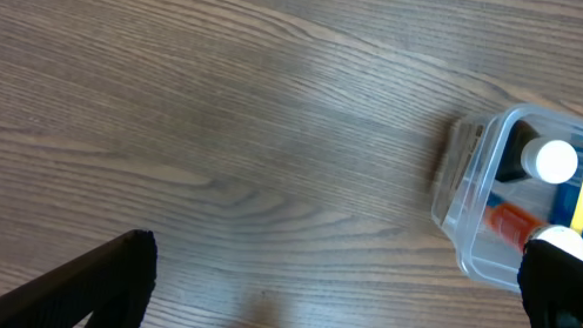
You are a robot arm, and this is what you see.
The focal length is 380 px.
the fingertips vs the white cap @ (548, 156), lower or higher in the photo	lower
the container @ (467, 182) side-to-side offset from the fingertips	10 centimeters right
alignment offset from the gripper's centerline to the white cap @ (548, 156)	14 centimeters right and 6 centimeters down
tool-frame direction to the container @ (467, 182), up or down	down
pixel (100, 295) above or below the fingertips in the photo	below
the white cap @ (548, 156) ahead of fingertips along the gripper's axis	15 centimeters
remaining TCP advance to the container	16 centimeters
